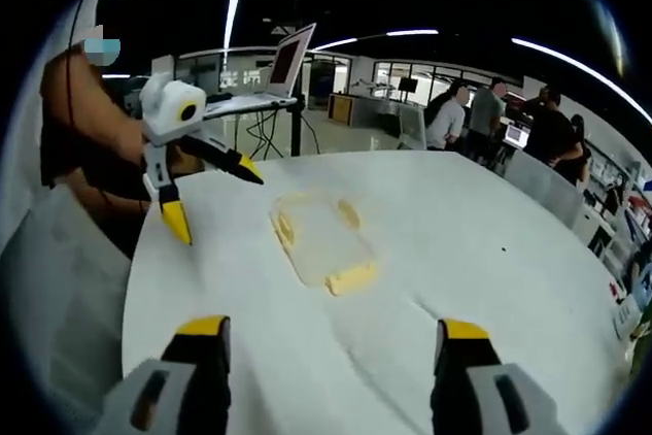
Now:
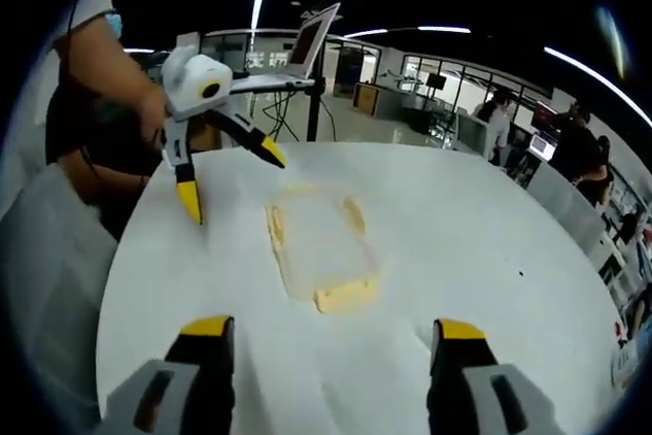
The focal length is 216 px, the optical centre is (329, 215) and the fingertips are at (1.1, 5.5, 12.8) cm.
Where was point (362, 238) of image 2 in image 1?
[358, 233]
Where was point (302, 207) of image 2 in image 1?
[302, 212]
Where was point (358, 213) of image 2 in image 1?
[353, 213]
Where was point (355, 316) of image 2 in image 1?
[364, 295]
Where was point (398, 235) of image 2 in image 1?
[389, 228]
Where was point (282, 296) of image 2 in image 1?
[297, 285]
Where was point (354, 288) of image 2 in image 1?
[359, 271]
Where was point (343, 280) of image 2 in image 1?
[348, 267]
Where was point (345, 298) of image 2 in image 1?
[353, 280]
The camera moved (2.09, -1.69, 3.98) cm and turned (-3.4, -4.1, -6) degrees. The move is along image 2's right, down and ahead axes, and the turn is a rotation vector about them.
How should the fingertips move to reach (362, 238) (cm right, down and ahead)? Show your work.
In image 1: (358, 233)
Lens distortion: small
Without the rotation = (358, 233) rotated by (3.4, 4.1, 6) degrees = (372, 224)
Parallax in y = 224 − 238 = -14 px
Pixels from centre = 224 − 215 = 9 px
Depth = (focal length × move down − pixels from centre × move ahead) ÷ parallax = (216 × (-1.69) − 9 × 3.98) ÷ (-14) = (-365.04 − 35.82) ÷ (-14) = -400.86 ÷ (-14) = 28.6 cm
Right of the camera = (x − centre x) × depth ÷ focal length = (362 − 329) × 28.6 ÷ 216 = 4.4 cm
Down from the camera = (y − centre y) × depth ÷ focal length = (238 − 215) × 28.6 ÷ 216 = 3.0 cm
Offset = (right, down, depth) − fingertips = (4.4, 3.0, 28.6) − (1.1, 5.5, 12.8) = (3.3, -2.5, 15.8) cm
Between the fingers? no
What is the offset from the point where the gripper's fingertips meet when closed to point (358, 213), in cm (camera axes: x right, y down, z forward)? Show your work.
In image 1: (353, 213)
Lens distortion: too large to triangulate
Depth ≈ 26.5 cm
Right of the camera = (x − centre x) × depth ÷ focal length = (358 − 329) × 26.5 ÷ 216 = 3.6 cm
Down from the camera = (y − centre y) × depth ÷ focal length = (213 − 215) × 26.5 ÷ 216 = -0.2 cm
Offset = (right, down, depth) − fingertips = (3.6, -0.2, 26.5) − (1.1, 5.5, 12.8) = (2.5, -5.7, 13.7) cm
Between the fingers? no
